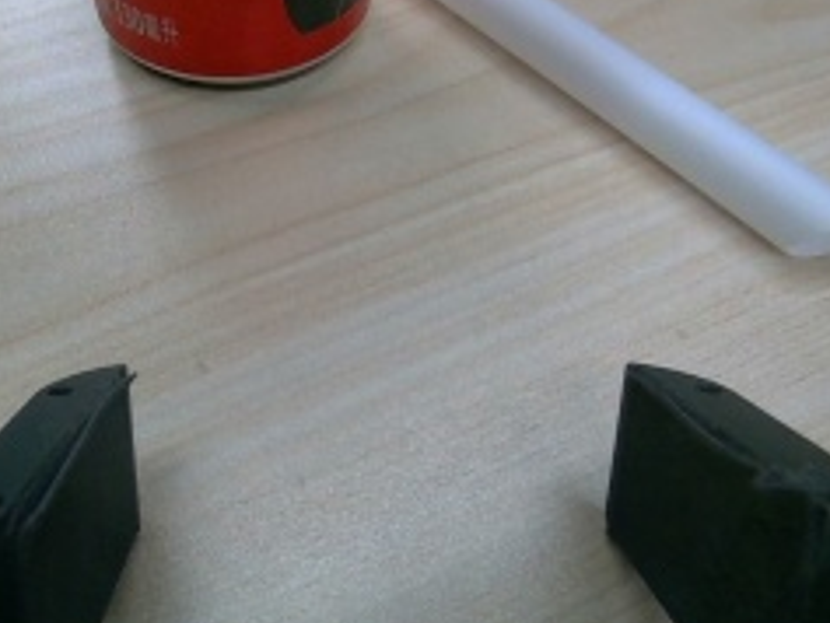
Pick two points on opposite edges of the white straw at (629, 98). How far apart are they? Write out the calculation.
True size ≈ 1.3 cm
Edge pixels: (612, 124), (651, 65)
Apparent size = √((651 − 612)² + (124 − 65)²) = 71 px
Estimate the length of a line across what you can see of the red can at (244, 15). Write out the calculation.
True size ≈ 5.0 cm
Edge pixels: (99, 15), (362, 15)
Apparent size = 362 − 99 = 263 px
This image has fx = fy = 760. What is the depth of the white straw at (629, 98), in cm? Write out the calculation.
Depth = focal length × true size ÷ apparent size = 760 × 1.3 ÷ 71 = 13.9 cm
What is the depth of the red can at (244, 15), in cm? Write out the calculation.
Depth = focal length × true size ÷ apparent size = 760 × 5.0 ÷ 263 = 14.4 cm
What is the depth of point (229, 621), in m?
0.098
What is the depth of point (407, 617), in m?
0.098
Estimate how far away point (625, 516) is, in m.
0.095
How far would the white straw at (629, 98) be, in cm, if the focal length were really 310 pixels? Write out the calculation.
Depth = focal length × true size ÷ apparent size = 310 × 1.3 ÷ 71 = 5.7 cm
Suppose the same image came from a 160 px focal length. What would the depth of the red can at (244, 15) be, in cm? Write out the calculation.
Depth = focal length × true size ÷ apparent size = 160 × 5.0 ÷ 263 = 3.0 cm
